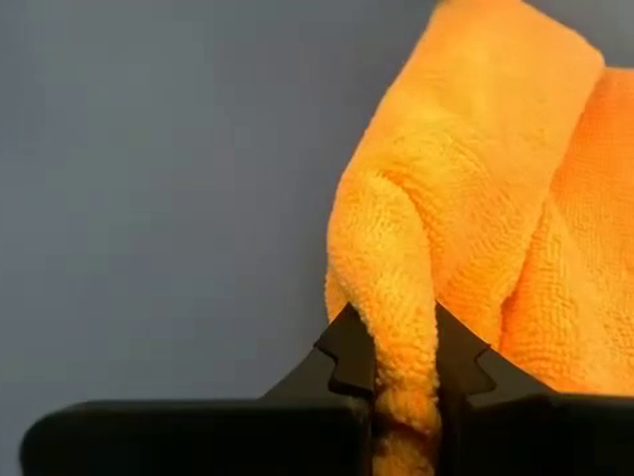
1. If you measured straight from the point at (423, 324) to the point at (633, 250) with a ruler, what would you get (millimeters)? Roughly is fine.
93
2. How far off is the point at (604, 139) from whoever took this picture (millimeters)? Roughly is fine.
145
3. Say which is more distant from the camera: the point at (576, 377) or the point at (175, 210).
point at (175, 210)
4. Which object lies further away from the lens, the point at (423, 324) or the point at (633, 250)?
point at (633, 250)
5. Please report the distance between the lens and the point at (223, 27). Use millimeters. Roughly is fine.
203
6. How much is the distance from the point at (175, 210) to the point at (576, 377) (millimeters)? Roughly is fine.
128
